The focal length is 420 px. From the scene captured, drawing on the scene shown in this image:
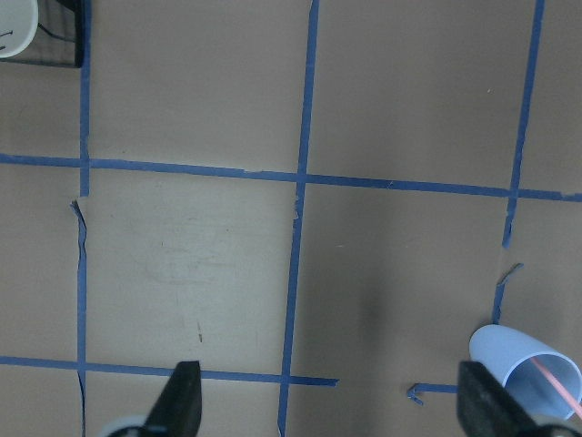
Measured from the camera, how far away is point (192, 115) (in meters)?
0.458

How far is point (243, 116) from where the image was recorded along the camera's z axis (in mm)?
459

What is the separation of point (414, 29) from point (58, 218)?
0.439 metres

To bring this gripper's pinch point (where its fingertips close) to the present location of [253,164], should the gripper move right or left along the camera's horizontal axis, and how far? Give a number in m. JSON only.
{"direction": "left", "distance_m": 0.057}

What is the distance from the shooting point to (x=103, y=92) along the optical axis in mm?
453

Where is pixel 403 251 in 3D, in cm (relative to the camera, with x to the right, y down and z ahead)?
(12.5, 3.6, 48.0)

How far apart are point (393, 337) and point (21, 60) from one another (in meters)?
0.510

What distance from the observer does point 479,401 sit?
12.7 cm

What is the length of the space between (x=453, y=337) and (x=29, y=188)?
0.509m

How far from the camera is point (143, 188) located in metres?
0.467

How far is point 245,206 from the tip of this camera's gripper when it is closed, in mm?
326

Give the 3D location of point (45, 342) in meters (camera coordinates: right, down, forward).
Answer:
(-0.288, 0.142, 0.487)

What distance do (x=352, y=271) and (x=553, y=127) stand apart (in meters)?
0.273

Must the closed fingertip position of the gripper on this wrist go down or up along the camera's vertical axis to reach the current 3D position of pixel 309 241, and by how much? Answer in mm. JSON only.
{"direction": "up", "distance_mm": 33}

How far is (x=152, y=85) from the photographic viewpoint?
0.453 metres

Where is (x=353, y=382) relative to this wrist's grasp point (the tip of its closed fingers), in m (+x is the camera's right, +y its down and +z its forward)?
(0.058, 0.135, 0.338)

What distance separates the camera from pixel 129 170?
1.523 ft

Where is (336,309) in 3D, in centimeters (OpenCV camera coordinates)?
(5.0, 10.4, 48.8)

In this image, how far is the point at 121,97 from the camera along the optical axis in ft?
1.490

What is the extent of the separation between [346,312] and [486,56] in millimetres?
321

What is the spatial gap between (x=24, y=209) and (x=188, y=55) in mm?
250

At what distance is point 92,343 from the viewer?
488mm
